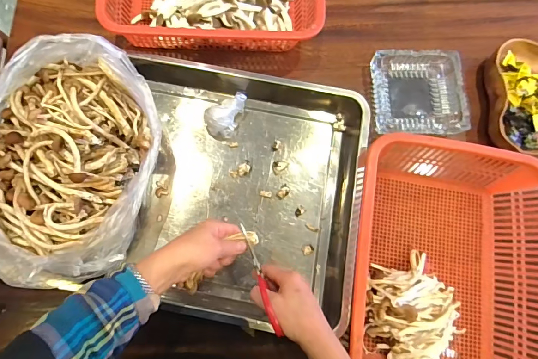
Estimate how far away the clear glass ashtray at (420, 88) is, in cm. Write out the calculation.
Endpoints: (371, 95), (467, 95)
True span ≈ 16.9 cm
Span in the image = 467 - 371 = 96 px
Focal length ≈ 350 px
Depth = focal length * true span / span in the image = 350 * 16.9 / 96 = 61.6 cm
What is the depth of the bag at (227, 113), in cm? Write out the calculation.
Endpoints: (203, 120), (246, 98)
True span ≈ 8.2 cm
Span in the image = sqrt((246 - 203)^2 + (120 - 98)^2) = 48 px
Depth = focal length * true span / span in the image = 350 * 8.2 / 48 = 59.8 cm
